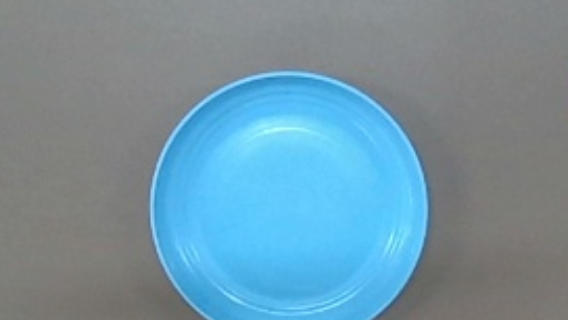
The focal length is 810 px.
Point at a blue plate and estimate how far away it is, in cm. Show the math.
Position in the image: (289, 210)
Edge pixels: (149, 209), (429, 209)
Apparent span = 429 - 149 = 280 px
Physical span ~ 20.0 cm
Distance = focal length * physical span / apparent span = 810 * 20.0 / 280 = 57.9 cm
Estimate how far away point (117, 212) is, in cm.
60.6
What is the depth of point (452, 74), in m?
0.584
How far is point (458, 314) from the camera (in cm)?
61.6
